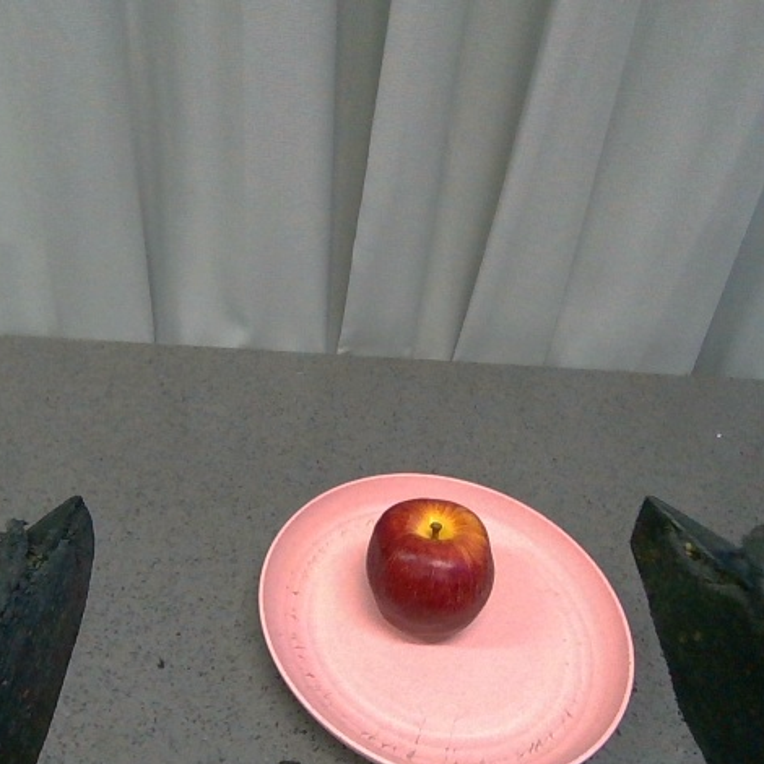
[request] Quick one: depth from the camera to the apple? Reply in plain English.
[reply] The z-distance from the camera to the apple is 0.367 m.
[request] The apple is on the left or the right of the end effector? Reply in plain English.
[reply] To line up with the apple, the gripper must shift right.
